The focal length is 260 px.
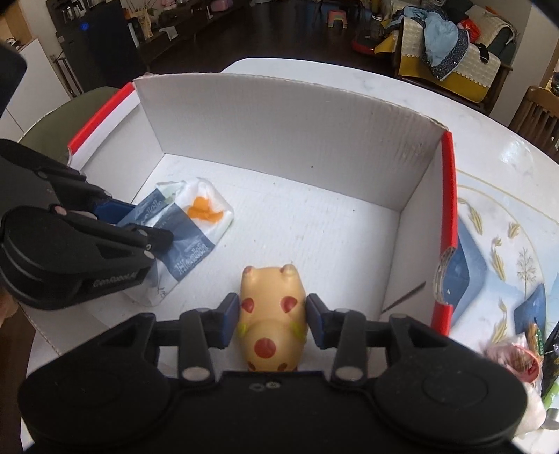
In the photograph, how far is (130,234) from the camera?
0.128 meters

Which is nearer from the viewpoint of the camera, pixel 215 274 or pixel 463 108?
pixel 215 274

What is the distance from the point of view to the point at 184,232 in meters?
0.206

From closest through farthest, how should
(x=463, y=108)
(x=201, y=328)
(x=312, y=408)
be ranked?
(x=312, y=408) → (x=201, y=328) → (x=463, y=108)

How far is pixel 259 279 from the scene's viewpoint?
149 mm

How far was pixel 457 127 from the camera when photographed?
29.2cm

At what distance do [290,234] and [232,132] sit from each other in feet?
0.354

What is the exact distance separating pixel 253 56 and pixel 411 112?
87.45 inches

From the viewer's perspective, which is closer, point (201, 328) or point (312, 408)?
point (312, 408)

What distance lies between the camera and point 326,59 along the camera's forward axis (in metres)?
1.730

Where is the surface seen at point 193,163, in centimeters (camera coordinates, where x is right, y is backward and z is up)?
(-9.1, -27.5, 8.5)

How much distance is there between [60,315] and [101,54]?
6.602 feet

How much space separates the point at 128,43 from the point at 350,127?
224.4cm

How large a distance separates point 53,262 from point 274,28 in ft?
10.265

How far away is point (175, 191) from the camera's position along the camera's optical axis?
194 mm

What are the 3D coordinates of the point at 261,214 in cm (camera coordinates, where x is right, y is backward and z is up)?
(-1.1, -24.0, 2.2)

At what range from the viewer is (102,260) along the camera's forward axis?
0.093 metres

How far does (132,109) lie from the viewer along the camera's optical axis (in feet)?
0.687

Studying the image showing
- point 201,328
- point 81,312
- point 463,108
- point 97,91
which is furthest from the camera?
point 97,91

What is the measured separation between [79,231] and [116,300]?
0.474 ft

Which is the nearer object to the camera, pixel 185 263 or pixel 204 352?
pixel 204 352

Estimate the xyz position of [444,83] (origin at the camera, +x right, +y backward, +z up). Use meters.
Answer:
(1.120, -1.203, 1.019)

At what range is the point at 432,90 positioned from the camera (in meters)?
1.318
